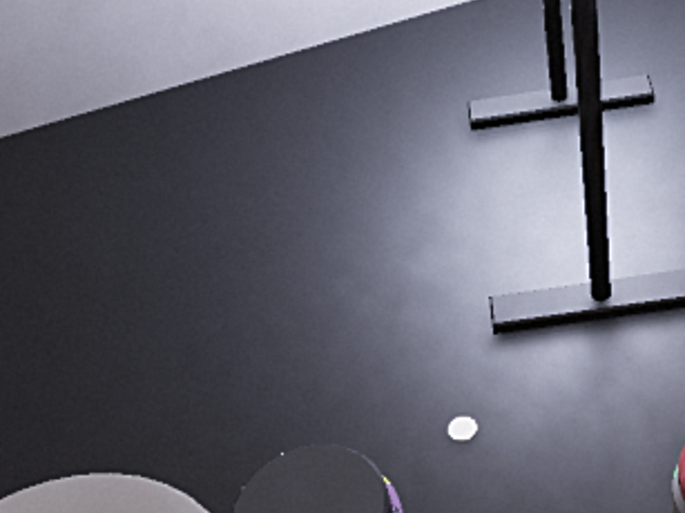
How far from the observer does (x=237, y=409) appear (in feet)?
2.45

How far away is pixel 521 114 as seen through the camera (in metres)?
0.90

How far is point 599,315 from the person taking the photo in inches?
28.44

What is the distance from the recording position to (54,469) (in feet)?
2.44

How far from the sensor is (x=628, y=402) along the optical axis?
671 millimetres
